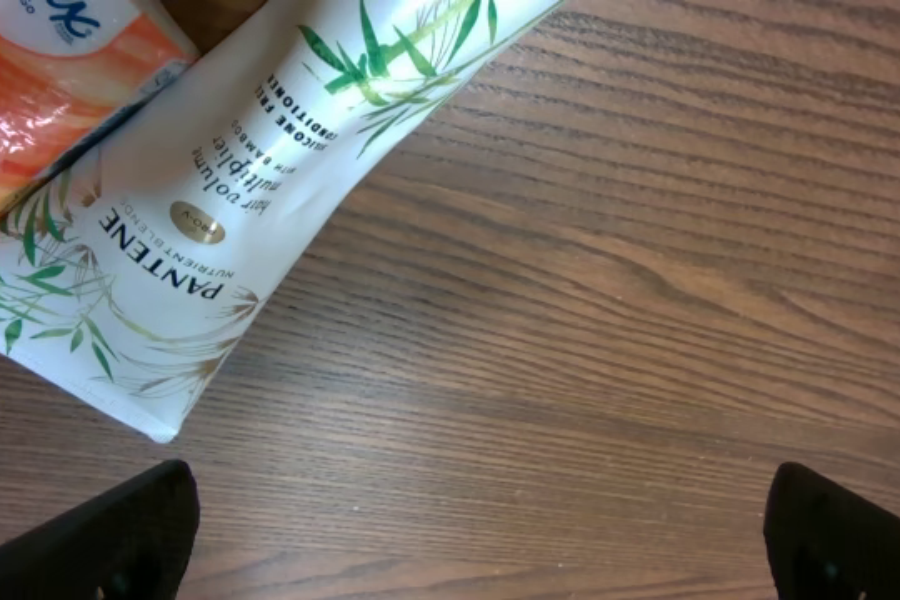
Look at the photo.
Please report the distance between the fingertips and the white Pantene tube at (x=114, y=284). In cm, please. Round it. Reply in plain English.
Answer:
The Euclidean distance from the gripper fingertips to the white Pantene tube at (x=114, y=284) is 10 cm.
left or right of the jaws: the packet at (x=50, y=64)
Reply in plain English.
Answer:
With the gripper as reference, the packet at (x=50, y=64) sits to the left.
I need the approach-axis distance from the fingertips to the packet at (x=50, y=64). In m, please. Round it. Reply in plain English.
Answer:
The fingertips would draw level with the packet at (x=50, y=64) after a forward move of 0.05 m.
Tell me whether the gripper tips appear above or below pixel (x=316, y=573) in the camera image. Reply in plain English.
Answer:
In the camera image, the gripper tips are above pixel (x=316, y=573).
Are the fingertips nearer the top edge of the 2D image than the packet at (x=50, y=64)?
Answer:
No.
